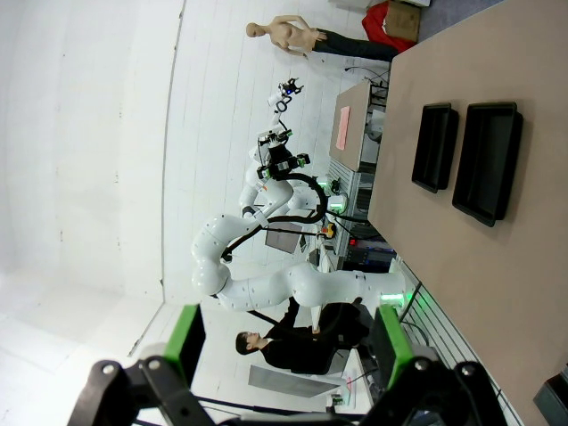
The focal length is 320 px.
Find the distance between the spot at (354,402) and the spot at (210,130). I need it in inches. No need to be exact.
Around 120 inches
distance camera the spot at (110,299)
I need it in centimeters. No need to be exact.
Around 355 centimeters
